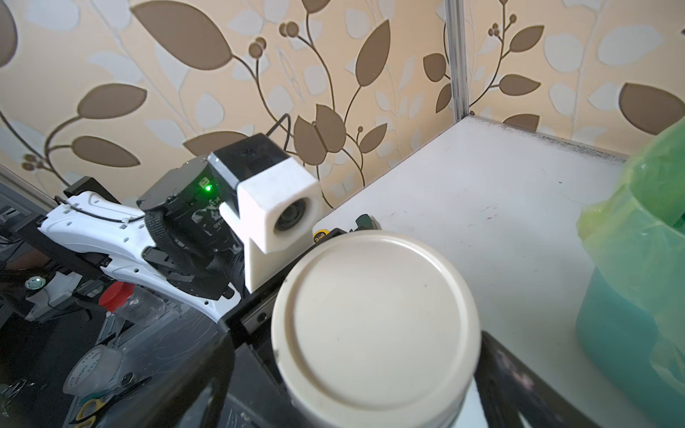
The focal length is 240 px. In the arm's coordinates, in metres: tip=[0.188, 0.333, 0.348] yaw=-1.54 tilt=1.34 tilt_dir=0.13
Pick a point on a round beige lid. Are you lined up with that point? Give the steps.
Round beige lid: at (376, 329)
Spot straight below the gripper: (353, 350)
Offset right in the image ≈ 0.010 m
Offset up in the image ≈ 0.007 m
Image right, in the arm's axes = (cos(yaw), sin(yaw)) = (cos(-1.54), sin(-1.54)) = (0.031, -1.000)
Image up, in the arm's axes = (-sin(yaw), cos(yaw)) = (1.000, 0.031)
Move = offset right × image right + offset up × image up = 0.010 × (0.031, -1.000) + 0.007 × (1.000, 0.031) = (0.007, -0.010) m
Target = tip + move = (0.188, 0.333) + (0.007, -0.010) = (0.195, 0.323) m
Length of the move = √(0.007² + (-0.010)²) = 0.012 m
Lined up (within 0.02 m)? 0.012 < 0.02, so yes
